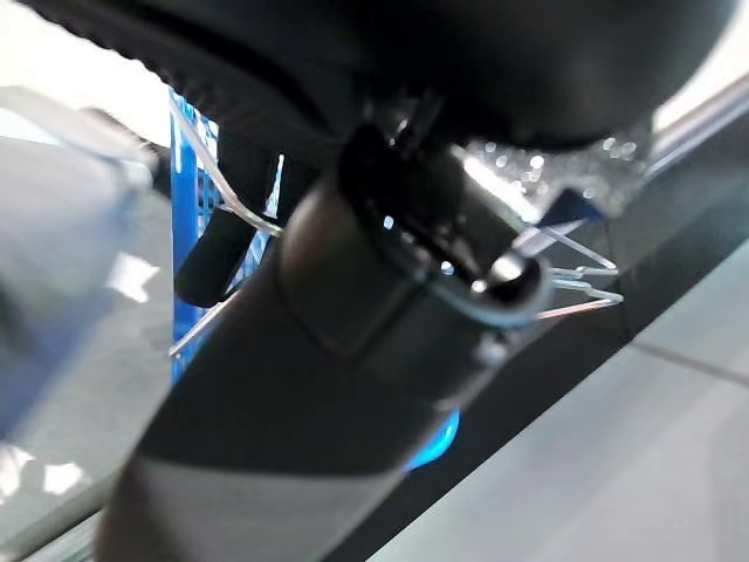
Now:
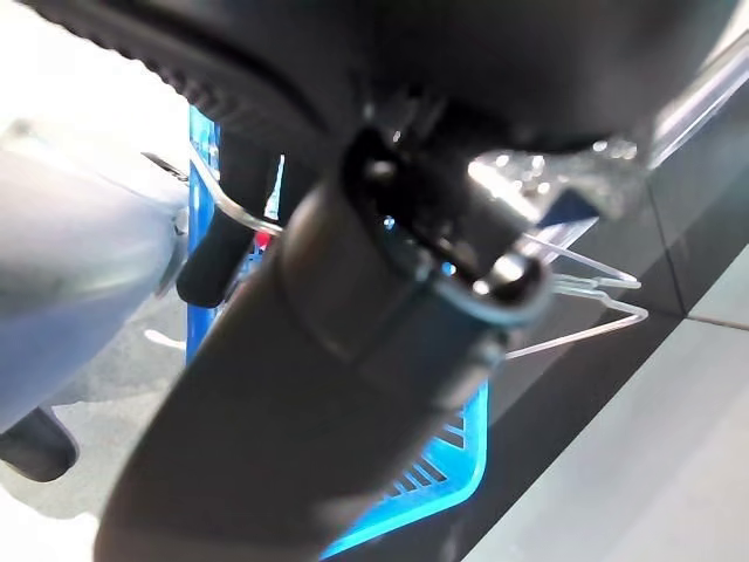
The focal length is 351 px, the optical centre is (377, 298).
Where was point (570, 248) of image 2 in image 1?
hidden
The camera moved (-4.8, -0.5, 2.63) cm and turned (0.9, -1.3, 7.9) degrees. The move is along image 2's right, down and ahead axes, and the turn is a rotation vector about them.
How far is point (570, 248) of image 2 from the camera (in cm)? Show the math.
Match in image 1: hidden, so can't triangulate
Depth by eye ≈ 46.8 cm
